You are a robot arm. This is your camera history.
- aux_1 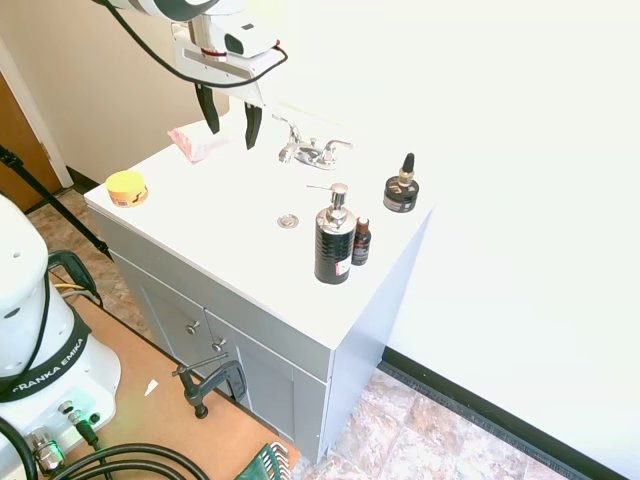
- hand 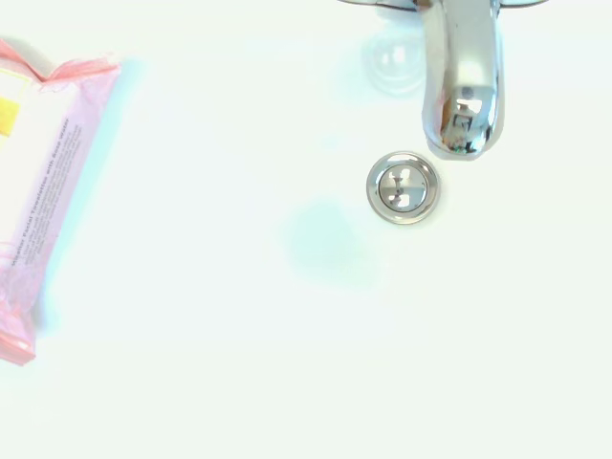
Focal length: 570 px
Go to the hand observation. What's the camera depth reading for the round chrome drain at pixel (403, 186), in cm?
roughly 47.9 centimetres
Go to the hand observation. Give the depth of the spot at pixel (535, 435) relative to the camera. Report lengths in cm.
roughly 45.4 centimetres
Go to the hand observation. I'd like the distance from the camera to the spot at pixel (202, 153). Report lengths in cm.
roughly 50.7 centimetres
